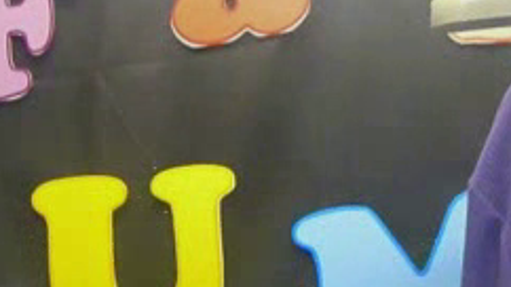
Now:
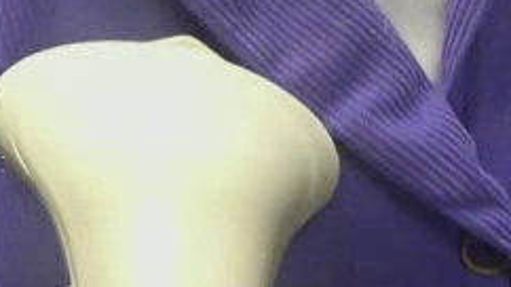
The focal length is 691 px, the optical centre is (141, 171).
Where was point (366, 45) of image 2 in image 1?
out of view
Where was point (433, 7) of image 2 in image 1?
out of view
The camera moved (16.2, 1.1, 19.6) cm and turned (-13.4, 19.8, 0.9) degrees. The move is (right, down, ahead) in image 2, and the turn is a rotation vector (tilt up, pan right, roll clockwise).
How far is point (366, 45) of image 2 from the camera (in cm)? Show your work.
Same point in image 1: out of view, so can't triangulate
Estimated depth ≈ 22.1 cm
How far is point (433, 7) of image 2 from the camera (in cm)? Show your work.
Same point in image 1: out of view, so can't triangulate
Estimated depth ≈ 24.2 cm
